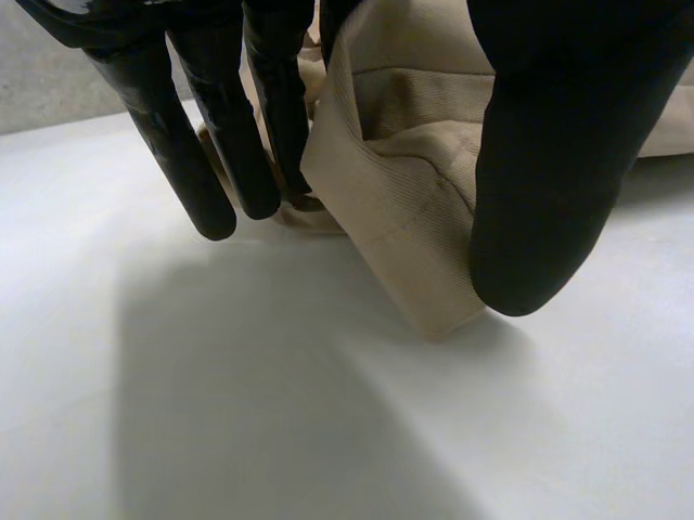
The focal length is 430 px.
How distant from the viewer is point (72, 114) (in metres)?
0.53

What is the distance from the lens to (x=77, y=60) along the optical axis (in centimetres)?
50.8

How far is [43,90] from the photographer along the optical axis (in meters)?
0.50

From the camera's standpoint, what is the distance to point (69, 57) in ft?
1.65
